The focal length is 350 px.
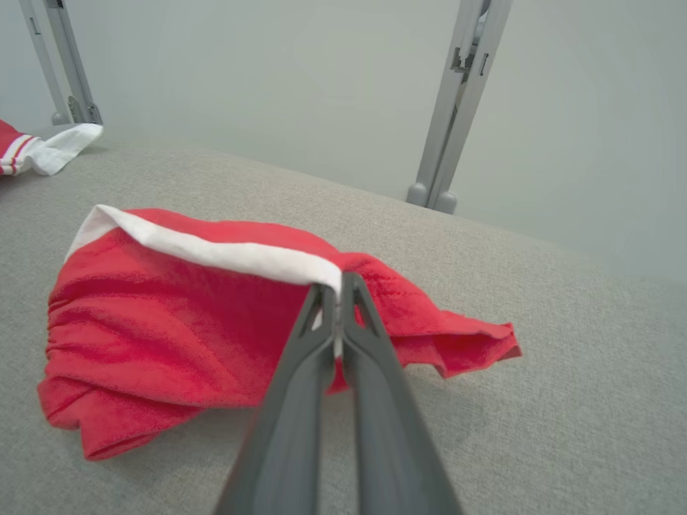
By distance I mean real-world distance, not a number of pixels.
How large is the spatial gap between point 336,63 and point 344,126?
0.410 feet

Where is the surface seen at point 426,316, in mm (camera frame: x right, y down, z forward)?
(35, 25, 153)

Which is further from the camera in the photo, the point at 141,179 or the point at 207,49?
the point at 207,49

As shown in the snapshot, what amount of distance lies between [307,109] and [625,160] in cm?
60.5

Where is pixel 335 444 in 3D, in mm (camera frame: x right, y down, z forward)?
(-5, 110, 207)

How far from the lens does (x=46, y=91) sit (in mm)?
824

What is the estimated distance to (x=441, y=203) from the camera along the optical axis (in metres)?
0.77

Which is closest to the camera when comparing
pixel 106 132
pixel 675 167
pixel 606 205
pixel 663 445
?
pixel 663 445

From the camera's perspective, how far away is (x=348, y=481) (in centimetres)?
19.5

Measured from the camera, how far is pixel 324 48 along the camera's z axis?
0.69 metres

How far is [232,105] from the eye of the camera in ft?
2.74

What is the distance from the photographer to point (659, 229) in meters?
0.65

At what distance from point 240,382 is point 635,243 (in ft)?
2.58

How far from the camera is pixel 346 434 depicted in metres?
0.21

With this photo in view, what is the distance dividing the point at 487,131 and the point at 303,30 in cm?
40.8

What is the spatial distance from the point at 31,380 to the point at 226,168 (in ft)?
1.05

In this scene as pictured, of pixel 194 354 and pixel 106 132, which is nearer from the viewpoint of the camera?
pixel 194 354

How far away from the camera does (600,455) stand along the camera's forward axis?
0.726ft

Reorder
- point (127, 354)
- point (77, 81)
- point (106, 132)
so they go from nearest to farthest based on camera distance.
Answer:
point (127, 354)
point (106, 132)
point (77, 81)

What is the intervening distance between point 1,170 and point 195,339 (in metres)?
0.36

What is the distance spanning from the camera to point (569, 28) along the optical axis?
1.774ft

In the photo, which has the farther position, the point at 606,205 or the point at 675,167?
the point at 606,205

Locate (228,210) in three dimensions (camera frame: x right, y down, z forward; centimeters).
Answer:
(-12.2, -5.0, 37.2)
